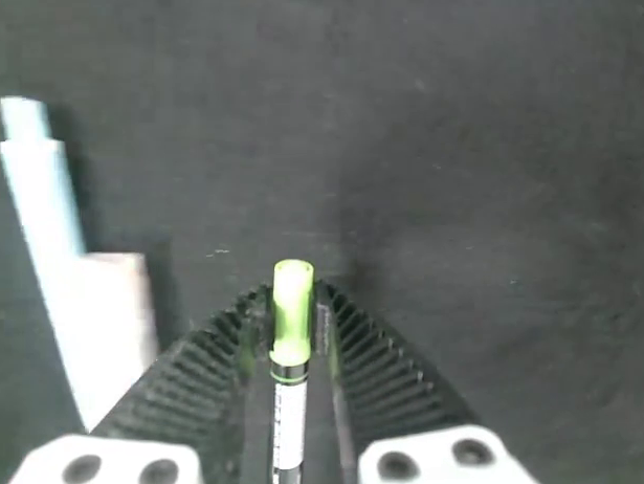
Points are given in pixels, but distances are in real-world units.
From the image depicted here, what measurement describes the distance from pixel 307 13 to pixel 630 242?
0.369ft

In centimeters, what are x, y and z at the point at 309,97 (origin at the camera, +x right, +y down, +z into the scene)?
(-0.3, -3.9, 12.7)

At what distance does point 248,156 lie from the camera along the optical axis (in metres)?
0.14

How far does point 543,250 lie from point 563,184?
2.1 centimetres

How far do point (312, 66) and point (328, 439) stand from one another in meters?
0.13

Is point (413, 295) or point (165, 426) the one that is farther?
point (413, 295)

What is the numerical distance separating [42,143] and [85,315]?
5.4cm

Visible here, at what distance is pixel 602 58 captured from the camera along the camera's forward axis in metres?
0.12

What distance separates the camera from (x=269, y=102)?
128 millimetres

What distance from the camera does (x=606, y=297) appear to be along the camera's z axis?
0.15 meters

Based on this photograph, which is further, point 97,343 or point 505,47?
point 97,343

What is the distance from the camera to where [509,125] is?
0.13 meters

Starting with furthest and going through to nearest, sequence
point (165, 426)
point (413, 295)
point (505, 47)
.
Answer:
point (413, 295) → point (505, 47) → point (165, 426)

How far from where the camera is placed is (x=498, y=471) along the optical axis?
2.97 inches

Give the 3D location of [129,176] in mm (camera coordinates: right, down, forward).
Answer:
(-56, -19, 139)

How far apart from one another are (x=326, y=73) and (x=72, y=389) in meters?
0.14

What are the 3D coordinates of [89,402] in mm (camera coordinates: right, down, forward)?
(-81, 56, 167)

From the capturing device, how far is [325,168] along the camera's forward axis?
13.5 centimetres

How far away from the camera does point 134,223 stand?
14.5 centimetres

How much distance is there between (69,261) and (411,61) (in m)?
0.12

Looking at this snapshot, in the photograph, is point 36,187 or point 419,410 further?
point 36,187

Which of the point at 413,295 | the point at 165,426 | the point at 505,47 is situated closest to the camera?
the point at 165,426

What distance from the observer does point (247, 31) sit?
0.12 metres
